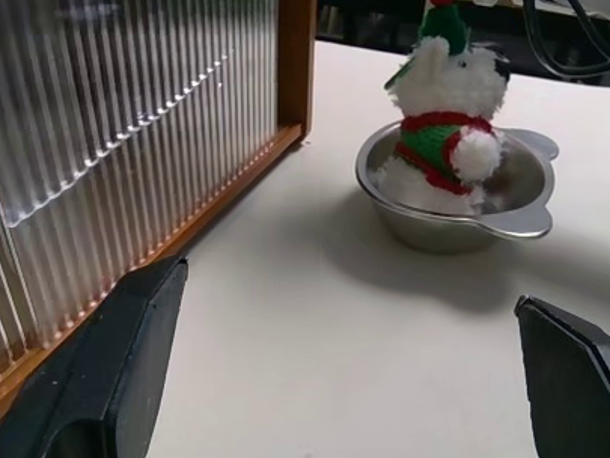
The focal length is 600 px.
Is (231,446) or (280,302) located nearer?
(231,446)

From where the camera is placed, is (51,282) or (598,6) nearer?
(51,282)

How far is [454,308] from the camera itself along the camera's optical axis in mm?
309

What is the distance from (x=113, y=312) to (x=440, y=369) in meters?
0.22

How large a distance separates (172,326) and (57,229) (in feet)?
0.52

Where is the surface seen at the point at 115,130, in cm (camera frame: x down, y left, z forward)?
(-4.2, 8.0, 25.3)

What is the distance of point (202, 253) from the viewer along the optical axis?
339mm

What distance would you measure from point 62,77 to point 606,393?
206 millimetres

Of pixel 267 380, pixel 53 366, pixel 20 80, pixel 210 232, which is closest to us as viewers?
pixel 53 366

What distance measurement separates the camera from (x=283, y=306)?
305 mm

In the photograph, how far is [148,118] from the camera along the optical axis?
271 mm

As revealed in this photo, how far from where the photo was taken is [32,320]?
23.6 centimetres

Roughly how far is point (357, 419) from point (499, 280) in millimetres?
131

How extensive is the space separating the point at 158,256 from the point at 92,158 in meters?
0.08

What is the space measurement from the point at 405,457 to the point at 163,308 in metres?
0.17

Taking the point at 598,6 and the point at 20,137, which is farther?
the point at 598,6

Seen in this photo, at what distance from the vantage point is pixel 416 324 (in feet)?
0.98

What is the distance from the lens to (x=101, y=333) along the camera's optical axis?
7.7 cm

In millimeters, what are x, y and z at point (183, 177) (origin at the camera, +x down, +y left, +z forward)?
(-27, 63, 311)

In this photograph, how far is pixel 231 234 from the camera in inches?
14.03

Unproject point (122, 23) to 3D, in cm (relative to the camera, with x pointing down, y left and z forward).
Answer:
(-8.2, 7.3, 24.0)

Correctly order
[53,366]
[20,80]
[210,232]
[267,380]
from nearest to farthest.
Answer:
1. [53,366]
2. [20,80]
3. [267,380]
4. [210,232]

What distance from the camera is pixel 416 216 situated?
318mm
